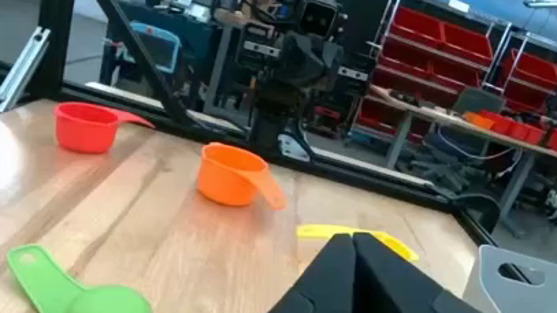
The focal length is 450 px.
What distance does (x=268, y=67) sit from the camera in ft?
1.891

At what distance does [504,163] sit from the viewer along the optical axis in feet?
12.161

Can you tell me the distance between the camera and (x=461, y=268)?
573 millimetres

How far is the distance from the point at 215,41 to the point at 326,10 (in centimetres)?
224.0

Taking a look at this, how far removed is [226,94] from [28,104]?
2.265 m

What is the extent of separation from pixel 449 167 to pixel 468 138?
364mm

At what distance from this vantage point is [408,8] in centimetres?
431.1

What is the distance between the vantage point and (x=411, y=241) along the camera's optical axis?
61.4 centimetres

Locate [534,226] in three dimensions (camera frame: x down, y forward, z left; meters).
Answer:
(0.620, 3.761, -2.280)

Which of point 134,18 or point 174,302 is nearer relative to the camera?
point 174,302

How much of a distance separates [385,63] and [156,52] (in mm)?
2456

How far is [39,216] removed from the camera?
41.4cm

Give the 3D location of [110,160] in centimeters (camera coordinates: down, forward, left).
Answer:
(0.6, 57.5, 21.3)

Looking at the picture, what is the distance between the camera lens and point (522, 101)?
4.338m

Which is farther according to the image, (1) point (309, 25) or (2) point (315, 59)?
(1) point (309, 25)

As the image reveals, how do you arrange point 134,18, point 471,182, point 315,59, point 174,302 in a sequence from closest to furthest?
point 174,302 → point 315,59 → point 134,18 → point 471,182

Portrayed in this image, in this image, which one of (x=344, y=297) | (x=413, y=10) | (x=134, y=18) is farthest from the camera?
(x=413, y=10)

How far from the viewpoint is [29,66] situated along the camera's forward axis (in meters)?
0.666

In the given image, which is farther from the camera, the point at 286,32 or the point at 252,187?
the point at 286,32

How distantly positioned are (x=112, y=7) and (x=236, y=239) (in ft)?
1.416

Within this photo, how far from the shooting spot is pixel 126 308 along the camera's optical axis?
293mm

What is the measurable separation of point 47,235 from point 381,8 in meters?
4.395

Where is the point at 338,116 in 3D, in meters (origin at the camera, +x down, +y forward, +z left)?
(-0.383, 4.299, -0.592)
